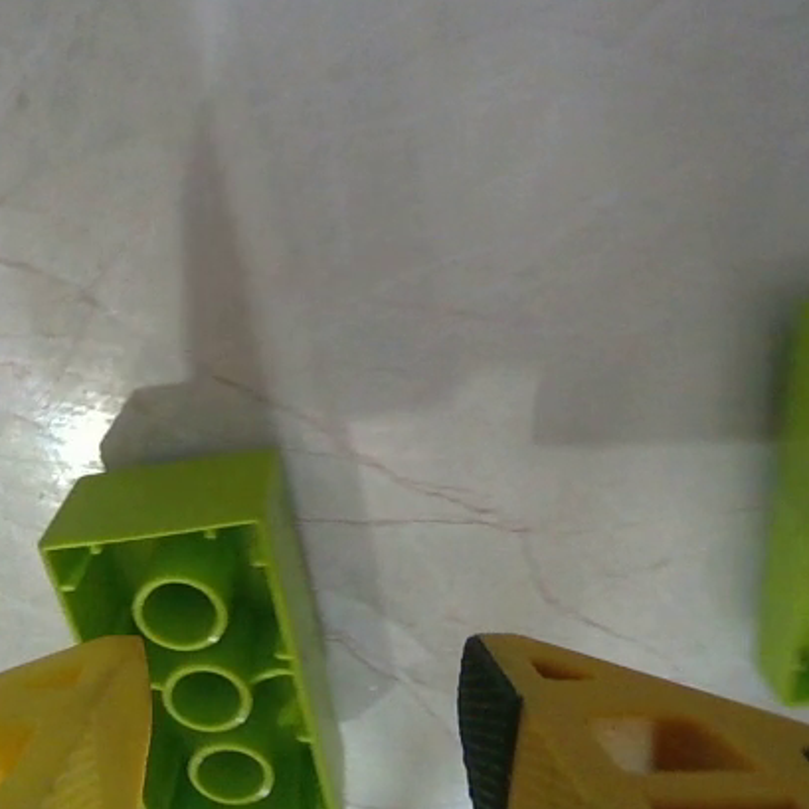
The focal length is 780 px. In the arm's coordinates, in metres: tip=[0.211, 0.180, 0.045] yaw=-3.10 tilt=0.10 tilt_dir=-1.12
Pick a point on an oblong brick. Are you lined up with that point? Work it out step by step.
Oblong brick: pixel (198, 671)
Spot straight below the gripper: (311, 561)
Error right in the image ≈ -0.018 m
Error up in the image ≈ -0.019 m
Image right, in the arm's axes = (cos(yaw), sin(yaw)) = (cos(-3.10), sin(-3.10)) = (-0.999, -0.042)
Image up, in the arm's axes = (-sin(yaw), cos(yaw)) = (0.042, -0.999)
Move = error right × image right + error up × image up = -0.018 × (-0.999, -0.042) + (-0.019) × (0.042, -0.999) = (0.017, 0.020) m
New position = tip + move = (0.211, 0.180) + (0.017, 0.020) = (0.228, 0.200) m
Length of the move = √(0.017² + 0.020²) = 0.026 m
Lined up (within 0.02 m)? 0.026 ≥ 0.02, so no
